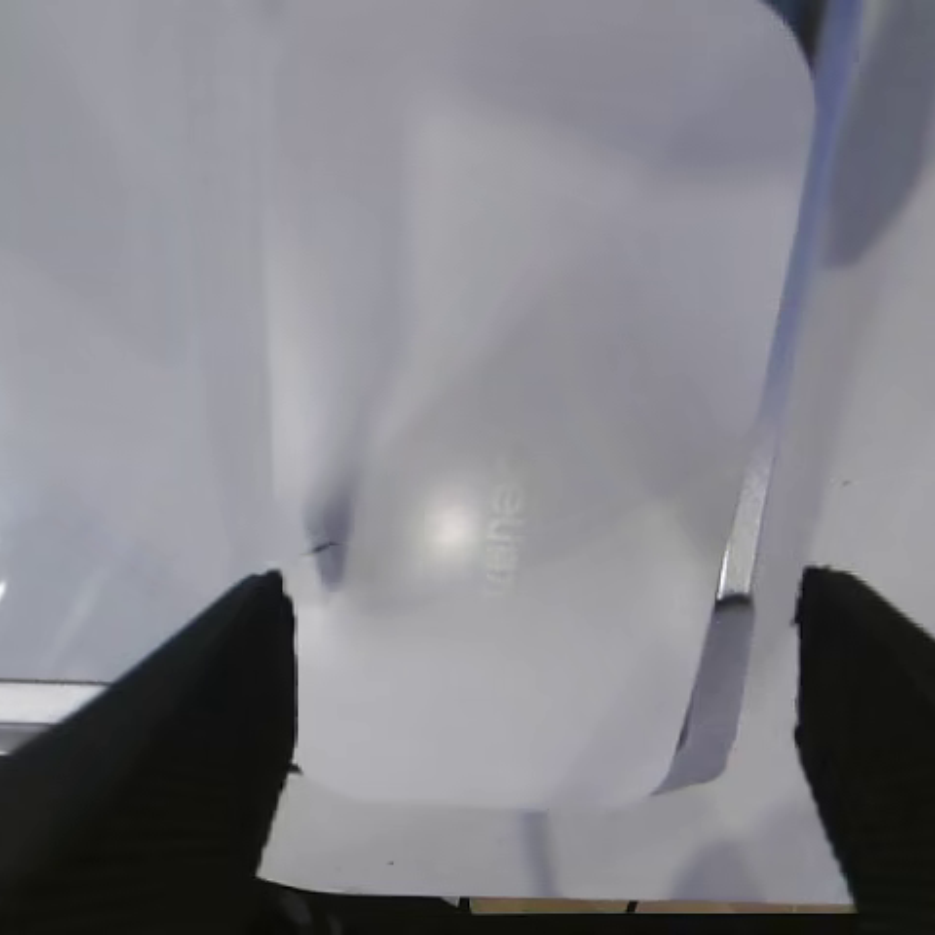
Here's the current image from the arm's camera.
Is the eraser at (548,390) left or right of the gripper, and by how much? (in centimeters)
Right: 0.1 cm
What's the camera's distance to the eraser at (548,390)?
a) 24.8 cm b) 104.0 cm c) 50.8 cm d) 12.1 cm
d) 12.1 cm
